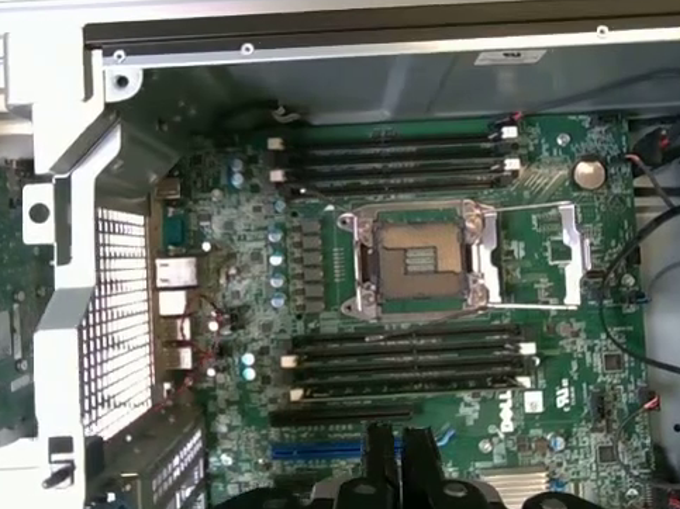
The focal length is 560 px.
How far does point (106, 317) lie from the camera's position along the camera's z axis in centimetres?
26.7

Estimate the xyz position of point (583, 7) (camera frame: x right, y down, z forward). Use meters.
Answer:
(0.094, -0.095, 0.207)

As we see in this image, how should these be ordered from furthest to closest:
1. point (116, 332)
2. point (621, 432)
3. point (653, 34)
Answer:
point (621, 432) → point (116, 332) → point (653, 34)

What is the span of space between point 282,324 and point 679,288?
0.263 metres

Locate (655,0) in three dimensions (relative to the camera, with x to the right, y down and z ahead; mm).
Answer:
(123, -99, 208)

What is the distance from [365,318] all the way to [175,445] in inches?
5.23

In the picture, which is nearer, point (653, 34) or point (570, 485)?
point (653, 34)

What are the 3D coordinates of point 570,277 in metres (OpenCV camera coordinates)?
(0.129, 0.013, 0.308)

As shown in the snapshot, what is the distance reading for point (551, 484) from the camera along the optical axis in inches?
13.71

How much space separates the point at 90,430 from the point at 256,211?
0.169 m

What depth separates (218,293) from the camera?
0.361m

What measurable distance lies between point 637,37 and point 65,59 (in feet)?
0.727

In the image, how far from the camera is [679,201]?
362mm

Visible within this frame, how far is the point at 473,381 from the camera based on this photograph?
0.351m

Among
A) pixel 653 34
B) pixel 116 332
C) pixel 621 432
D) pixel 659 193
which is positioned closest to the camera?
pixel 653 34

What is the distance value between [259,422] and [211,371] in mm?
46

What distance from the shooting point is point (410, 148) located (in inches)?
14.01

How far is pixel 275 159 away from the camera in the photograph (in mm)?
353

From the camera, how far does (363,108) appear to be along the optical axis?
32.5 cm

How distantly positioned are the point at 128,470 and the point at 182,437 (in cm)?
5.7

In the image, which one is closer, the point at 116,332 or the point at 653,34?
the point at 653,34

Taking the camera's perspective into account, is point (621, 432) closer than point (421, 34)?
No

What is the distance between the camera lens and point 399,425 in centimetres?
35.6
